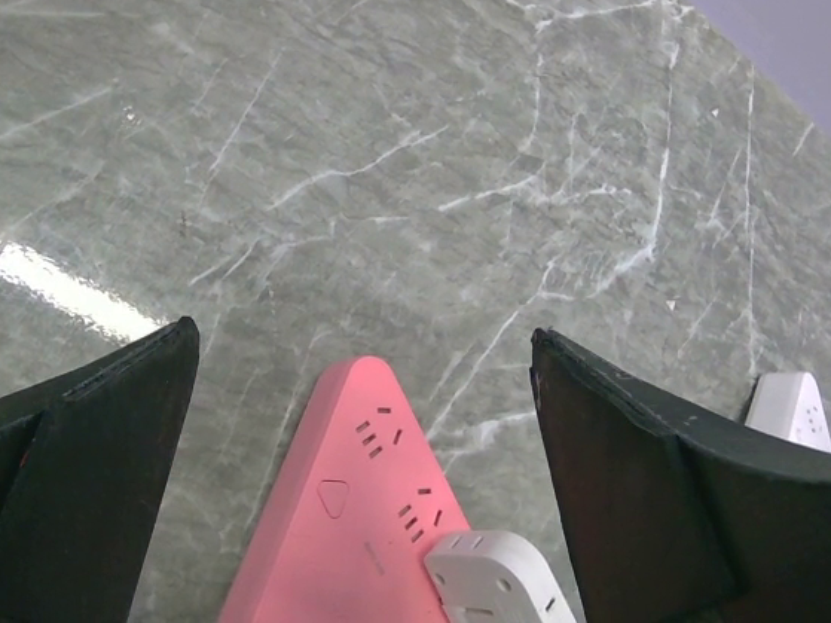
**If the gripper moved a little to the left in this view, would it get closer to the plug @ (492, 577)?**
no

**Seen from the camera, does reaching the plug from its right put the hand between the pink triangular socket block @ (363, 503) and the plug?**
no

